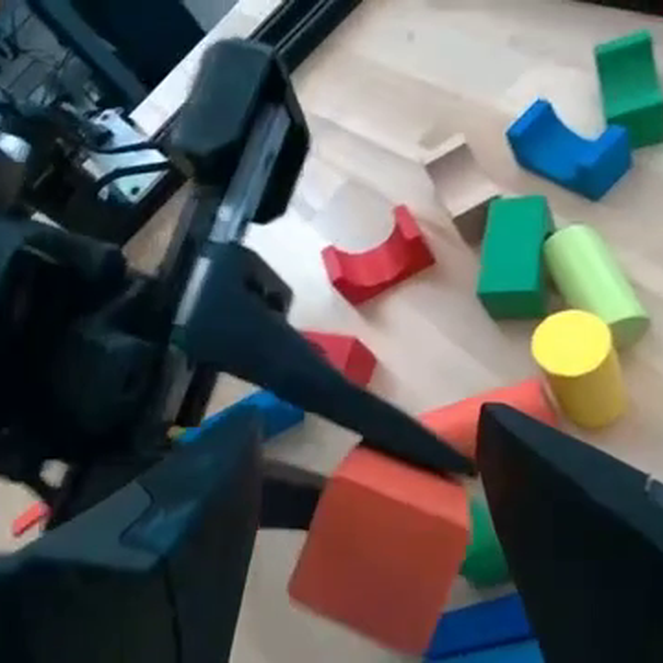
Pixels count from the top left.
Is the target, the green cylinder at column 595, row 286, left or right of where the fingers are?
right
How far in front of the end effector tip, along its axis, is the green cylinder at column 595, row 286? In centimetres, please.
17.5
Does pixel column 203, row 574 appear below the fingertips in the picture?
yes
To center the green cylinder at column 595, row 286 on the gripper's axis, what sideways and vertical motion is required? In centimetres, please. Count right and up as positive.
(12.1, -2.4)
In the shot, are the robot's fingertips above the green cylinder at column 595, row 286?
no
